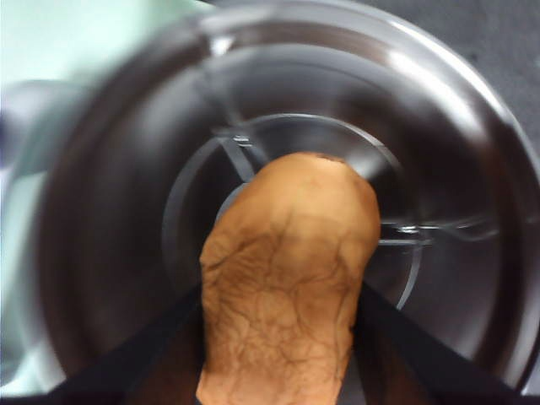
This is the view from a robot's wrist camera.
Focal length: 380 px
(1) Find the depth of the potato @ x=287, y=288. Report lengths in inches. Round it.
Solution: Approx. 4 in.
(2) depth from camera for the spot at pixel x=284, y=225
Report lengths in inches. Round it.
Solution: Approx. 4 in.
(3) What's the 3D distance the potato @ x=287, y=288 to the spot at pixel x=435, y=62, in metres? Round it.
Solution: Approx. 0.10 m.
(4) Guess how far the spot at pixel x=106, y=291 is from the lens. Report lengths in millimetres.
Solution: Approx. 140 mm.
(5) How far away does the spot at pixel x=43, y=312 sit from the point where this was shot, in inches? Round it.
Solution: Approx. 5 in.
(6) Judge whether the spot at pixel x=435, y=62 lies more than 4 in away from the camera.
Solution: Yes.
